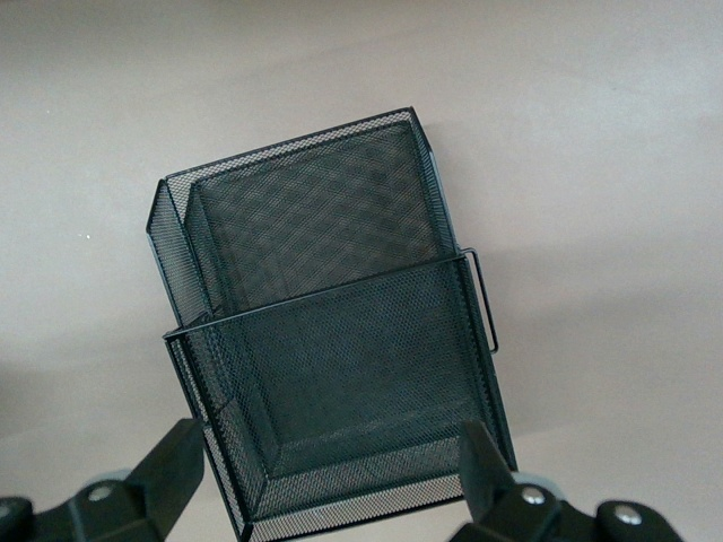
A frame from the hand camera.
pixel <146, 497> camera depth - 4.4 in
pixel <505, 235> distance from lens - 18.8 in
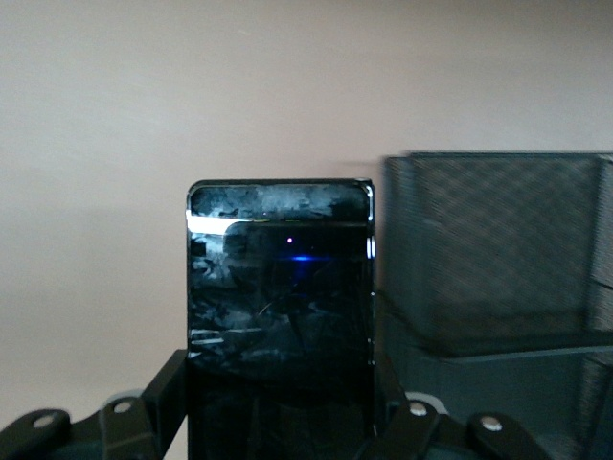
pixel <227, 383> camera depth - 5.3 in
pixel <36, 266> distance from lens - 13.7 in
